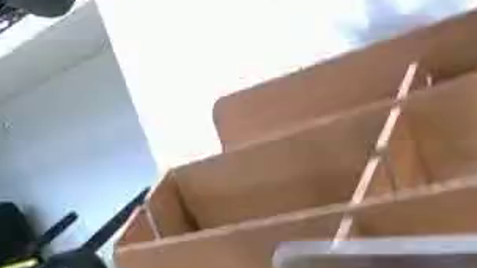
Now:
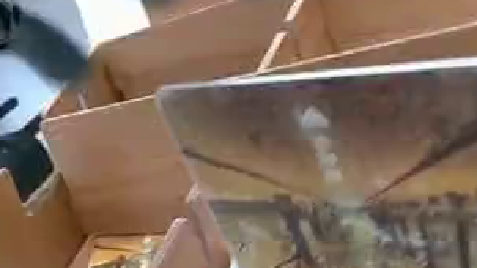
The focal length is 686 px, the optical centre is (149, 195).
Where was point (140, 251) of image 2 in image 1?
out of view
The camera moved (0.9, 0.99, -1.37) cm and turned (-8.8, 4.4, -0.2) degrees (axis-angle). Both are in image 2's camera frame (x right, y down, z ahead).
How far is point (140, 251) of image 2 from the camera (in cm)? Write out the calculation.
Same point in image 1: out of view, so can't triangulate
Depth ≈ 24.5 cm
